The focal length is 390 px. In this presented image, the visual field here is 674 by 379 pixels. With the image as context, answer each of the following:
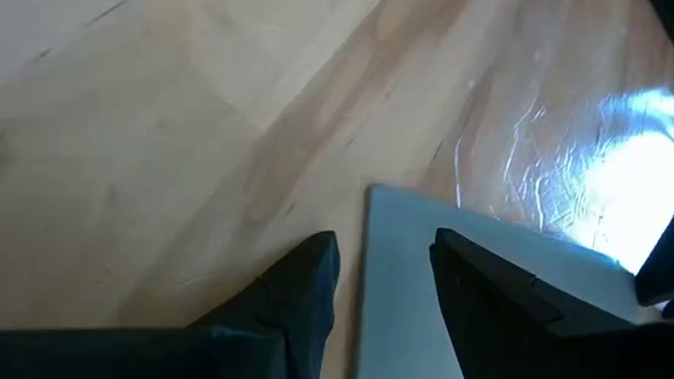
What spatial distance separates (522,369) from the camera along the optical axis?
0.203ft

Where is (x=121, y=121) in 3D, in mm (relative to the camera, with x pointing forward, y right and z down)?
(91, -50, -16)

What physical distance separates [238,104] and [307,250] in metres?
0.04

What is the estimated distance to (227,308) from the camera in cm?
6.4

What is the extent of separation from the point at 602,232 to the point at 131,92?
21.8cm

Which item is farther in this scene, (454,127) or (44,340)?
(454,127)

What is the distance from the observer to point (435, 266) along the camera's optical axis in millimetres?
101

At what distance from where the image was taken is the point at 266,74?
11.3 cm

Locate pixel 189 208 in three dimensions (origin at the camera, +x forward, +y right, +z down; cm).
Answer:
(9.5, -3.5, 0.4)

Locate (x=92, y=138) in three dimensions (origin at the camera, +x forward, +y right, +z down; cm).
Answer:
(8.7, -5.4, -1.1)

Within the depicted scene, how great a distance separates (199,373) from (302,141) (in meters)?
0.09

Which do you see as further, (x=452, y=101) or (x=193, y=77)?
(x=452, y=101)

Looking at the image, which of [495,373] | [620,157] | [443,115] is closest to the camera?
[495,373]

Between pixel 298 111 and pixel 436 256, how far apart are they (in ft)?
0.19

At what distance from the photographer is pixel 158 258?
90 millimetres

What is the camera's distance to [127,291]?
0.09m

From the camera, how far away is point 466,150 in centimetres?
15.8

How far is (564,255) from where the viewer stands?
17.5cm

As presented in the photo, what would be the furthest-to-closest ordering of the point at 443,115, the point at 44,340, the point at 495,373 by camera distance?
the point at 443,115
the point at 495,373
the point at 44,340

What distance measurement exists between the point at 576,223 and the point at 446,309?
0.13m

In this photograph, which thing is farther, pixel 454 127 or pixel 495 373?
pixel 454 127

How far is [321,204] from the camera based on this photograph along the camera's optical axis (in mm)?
115

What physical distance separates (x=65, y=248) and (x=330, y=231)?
5.8cm
